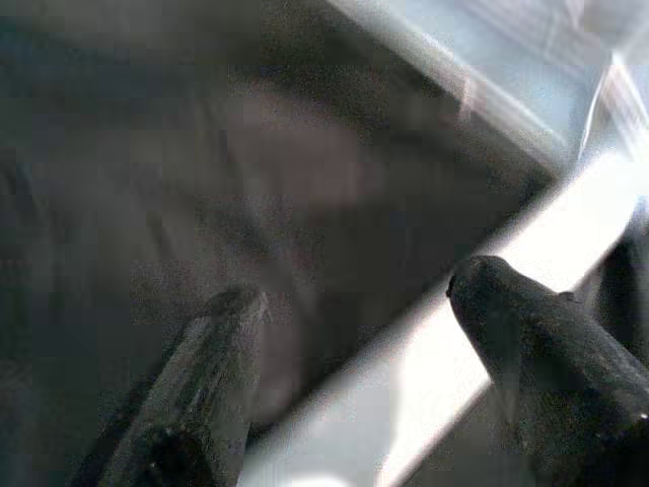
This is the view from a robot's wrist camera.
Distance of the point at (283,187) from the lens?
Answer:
21.3 centimeters from the camera.
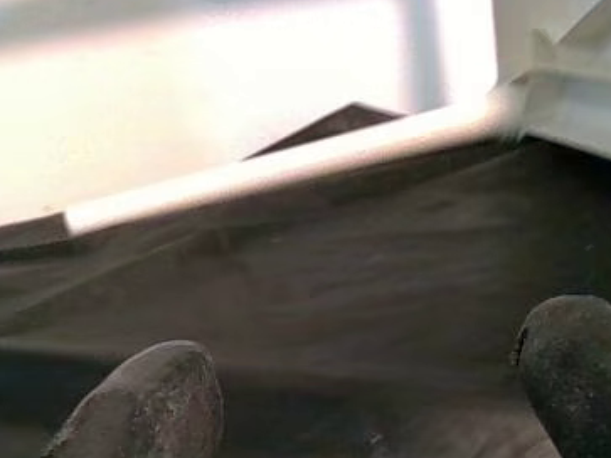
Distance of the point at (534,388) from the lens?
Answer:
9.6 centimeters from the camera.
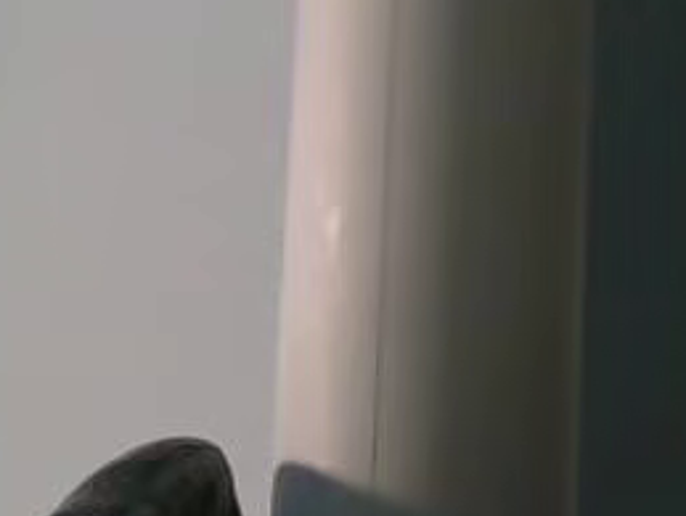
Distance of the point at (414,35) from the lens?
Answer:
9.3 centimeters from the camera.
